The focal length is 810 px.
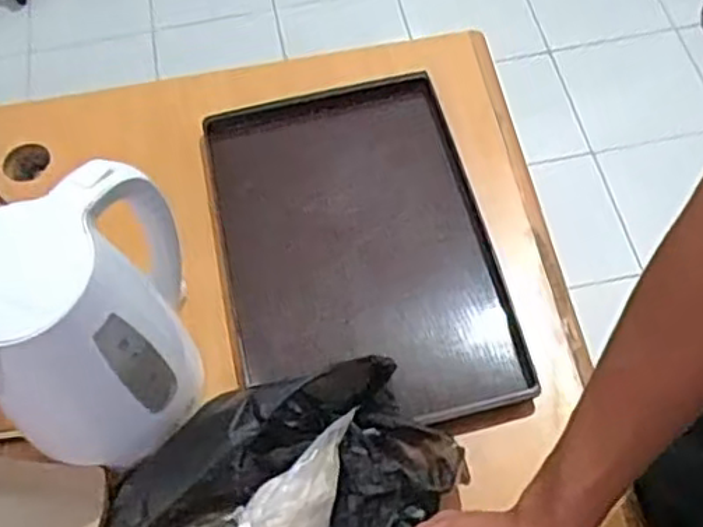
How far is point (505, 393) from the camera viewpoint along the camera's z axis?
68.3 cm

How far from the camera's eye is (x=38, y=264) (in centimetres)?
52.8

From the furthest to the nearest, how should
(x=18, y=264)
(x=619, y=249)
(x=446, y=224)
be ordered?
(x=619, y=249)
(x=446, y=224)
(x=18, y=264)

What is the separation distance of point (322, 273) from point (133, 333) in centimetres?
23.3

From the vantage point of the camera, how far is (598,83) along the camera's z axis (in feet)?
5.81

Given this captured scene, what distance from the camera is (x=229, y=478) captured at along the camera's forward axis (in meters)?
0.63

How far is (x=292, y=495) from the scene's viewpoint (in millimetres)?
544

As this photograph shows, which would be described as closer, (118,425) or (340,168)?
(118,425)

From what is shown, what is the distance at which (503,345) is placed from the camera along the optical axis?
700 mm

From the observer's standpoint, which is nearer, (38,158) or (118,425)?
(118,425)

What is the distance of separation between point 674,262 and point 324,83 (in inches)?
19.43

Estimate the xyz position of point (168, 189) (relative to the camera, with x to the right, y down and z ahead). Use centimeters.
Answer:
(-19.0, -7.7, 85.1)

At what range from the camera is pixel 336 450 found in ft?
1.94

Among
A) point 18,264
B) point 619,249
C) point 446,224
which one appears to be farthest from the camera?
point 619,249

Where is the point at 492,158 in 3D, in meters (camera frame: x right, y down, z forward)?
(0.140, -0.104, 0.804)

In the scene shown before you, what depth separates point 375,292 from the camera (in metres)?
0.75

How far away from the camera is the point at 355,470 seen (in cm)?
61.5

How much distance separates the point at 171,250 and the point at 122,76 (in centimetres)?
146.0

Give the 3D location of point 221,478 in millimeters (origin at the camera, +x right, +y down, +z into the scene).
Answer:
(-101, 167, 632)

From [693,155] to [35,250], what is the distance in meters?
1.45

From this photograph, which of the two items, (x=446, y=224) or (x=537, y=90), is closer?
(x=446, y=224)

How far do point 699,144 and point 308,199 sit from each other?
114.2cm

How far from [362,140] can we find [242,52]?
1296 mm
